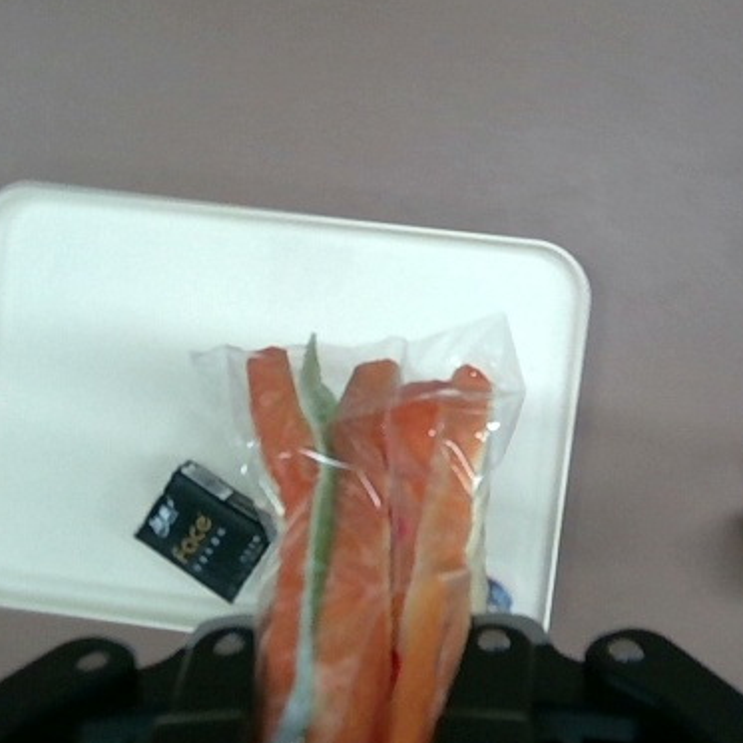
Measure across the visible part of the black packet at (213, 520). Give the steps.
True size ≈ 5.6 cm
Edge pixels: (181, 569), (234, 490)
Size in the image = √((234 - 181)² + (569 - 490)²) = 95 px
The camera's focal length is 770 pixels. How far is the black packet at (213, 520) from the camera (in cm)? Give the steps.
Distance from the camera = focal length × true size / size in the image = 770 × 5.6 / 95 = 45.4 cm
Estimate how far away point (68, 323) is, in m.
0.487
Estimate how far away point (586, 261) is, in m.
0.470
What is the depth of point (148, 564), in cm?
49.1
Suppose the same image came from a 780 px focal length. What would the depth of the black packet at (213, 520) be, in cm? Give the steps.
Distance from the camera = focal length × true size / size in the image = 780 × 5.6 / 95 = 46.0 cm
